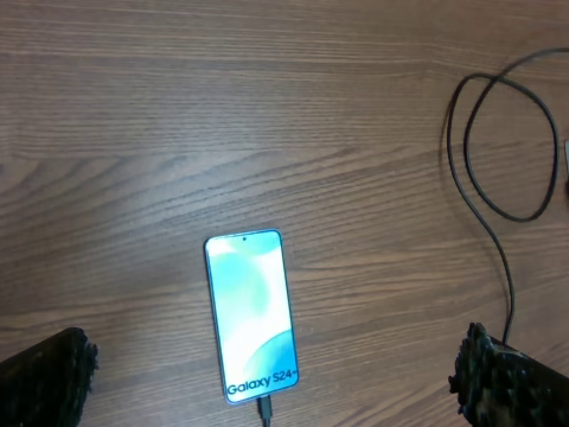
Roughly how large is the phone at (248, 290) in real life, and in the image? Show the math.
Actual span ≈ 15.8 cm
Endpoints: (241, 233), (263, 395)
Span in pixels = √((263 - 241)² + (395 - 233)²) = 163 px
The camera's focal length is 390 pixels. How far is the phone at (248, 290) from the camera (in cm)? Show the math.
Depth = focal length × actual span / span in pixels = 390 × 15.8 / 163 = 37.8 cm
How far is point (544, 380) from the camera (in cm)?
6.9
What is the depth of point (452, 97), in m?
0.480
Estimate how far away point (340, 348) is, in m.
0.412
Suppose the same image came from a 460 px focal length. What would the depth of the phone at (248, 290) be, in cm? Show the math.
Depth = focal length × actual span / span in pixels = 460 × 15.8 / 163 = 44.6 cm
